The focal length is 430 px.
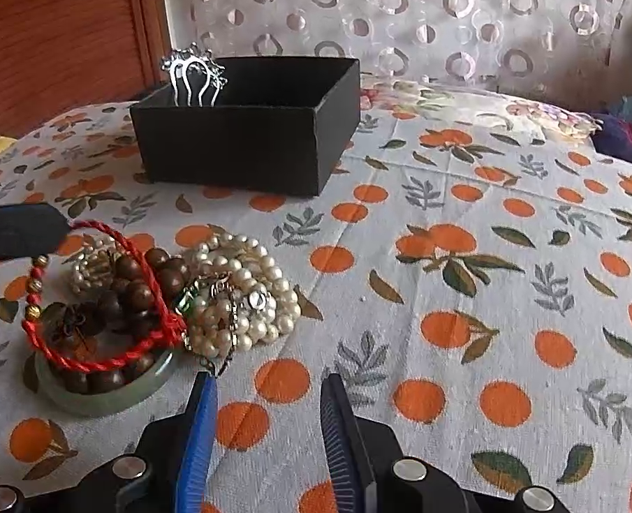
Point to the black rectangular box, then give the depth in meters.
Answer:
(247, 135), 0.241 meters

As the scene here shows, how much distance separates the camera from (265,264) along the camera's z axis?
199 mm

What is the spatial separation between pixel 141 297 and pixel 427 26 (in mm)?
2090

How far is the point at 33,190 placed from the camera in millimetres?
296

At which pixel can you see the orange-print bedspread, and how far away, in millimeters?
(481, 299), 190 millimeters

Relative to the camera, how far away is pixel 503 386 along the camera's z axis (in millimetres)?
154

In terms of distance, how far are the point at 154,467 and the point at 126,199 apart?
0.778 feet

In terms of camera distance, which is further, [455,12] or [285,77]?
[455,12]

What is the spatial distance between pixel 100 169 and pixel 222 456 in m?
0.27

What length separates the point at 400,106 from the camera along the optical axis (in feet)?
3.73

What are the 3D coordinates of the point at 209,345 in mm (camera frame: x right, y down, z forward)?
(-41, 34, 160)

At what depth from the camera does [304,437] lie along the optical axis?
5.54 inches

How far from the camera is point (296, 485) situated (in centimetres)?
12.6

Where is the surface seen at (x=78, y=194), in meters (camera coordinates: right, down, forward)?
(-0.174, -0.049, 0.282)

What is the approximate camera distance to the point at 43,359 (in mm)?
159

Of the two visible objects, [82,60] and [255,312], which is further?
[82,60]

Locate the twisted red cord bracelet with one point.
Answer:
[174,326]

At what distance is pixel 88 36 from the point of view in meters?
1.00

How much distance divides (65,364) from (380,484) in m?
0.13

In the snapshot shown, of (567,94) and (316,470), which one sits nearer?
(316,470)
